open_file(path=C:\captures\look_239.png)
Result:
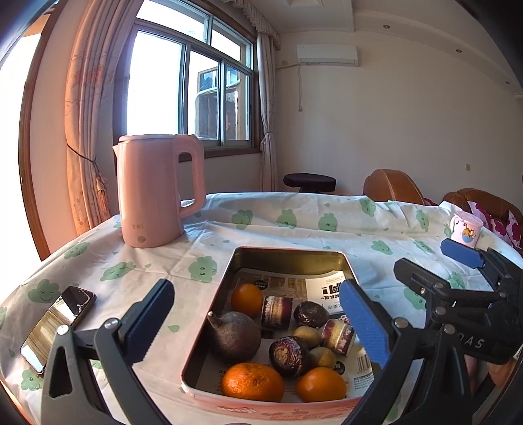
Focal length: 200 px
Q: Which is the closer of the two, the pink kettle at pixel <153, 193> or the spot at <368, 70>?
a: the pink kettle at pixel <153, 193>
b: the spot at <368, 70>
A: a
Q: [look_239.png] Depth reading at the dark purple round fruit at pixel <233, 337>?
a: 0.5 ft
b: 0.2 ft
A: a
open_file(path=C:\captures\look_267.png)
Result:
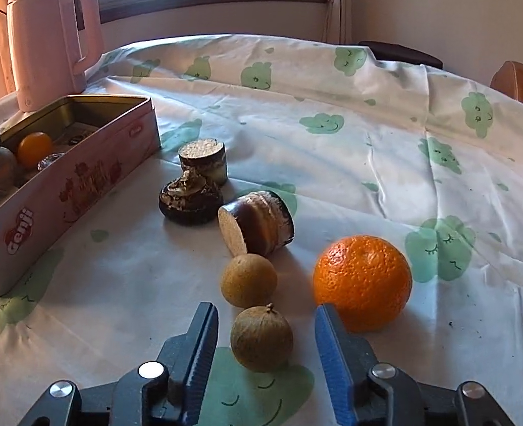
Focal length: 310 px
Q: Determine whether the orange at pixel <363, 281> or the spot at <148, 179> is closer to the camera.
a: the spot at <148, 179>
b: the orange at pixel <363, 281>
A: b
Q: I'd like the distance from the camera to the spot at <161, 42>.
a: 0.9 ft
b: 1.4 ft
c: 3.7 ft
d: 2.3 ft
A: b
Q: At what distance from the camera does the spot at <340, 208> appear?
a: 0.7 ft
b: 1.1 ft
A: a
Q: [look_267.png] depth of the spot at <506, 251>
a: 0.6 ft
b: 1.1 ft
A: a
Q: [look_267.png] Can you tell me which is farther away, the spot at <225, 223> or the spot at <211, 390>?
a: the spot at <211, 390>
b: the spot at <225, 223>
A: b
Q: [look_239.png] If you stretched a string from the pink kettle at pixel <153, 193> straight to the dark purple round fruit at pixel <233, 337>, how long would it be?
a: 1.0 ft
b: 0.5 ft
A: a
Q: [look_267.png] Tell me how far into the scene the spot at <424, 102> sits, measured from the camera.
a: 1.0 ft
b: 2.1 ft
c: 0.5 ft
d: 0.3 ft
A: a
